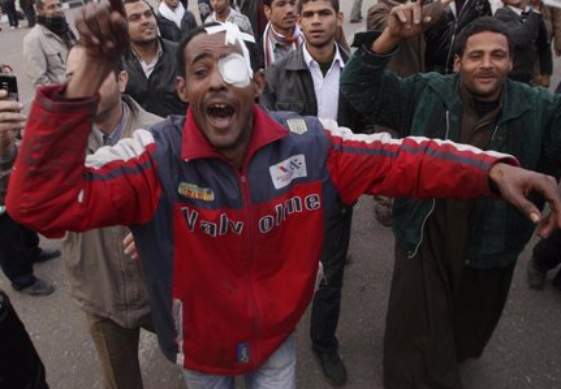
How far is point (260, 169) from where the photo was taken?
69.9 inches

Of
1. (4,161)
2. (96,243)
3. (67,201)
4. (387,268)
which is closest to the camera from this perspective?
(67,201)

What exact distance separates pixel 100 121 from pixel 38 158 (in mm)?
919

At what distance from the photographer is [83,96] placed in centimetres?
135

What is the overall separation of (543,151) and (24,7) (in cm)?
2135

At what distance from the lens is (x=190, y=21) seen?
23.5 feet

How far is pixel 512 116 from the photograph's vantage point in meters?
2.14

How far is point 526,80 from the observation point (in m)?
4.46

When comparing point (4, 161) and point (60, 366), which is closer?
point (4, 161)

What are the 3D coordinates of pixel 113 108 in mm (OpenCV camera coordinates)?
(-717, -375, 2241)

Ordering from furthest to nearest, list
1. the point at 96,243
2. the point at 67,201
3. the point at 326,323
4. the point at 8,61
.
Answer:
the point at 8,61, the point at 326,323, the point at 96,243, the point at 67,201

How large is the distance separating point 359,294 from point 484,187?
2203 mm

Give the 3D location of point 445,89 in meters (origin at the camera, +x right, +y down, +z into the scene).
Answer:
(0.78, -0.49, 2.29)

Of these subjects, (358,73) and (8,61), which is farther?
(8,61)

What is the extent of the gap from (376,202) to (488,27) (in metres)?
2.68

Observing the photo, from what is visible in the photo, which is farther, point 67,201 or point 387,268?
point 387,268

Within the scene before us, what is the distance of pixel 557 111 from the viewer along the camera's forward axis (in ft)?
7.04

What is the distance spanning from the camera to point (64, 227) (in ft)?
4.96

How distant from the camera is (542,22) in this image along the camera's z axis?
14.8 feet

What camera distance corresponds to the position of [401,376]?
2635mm

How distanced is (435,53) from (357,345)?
267 cm

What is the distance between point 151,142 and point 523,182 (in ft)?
4.10

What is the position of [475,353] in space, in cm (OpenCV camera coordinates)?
(109, 89, 277)
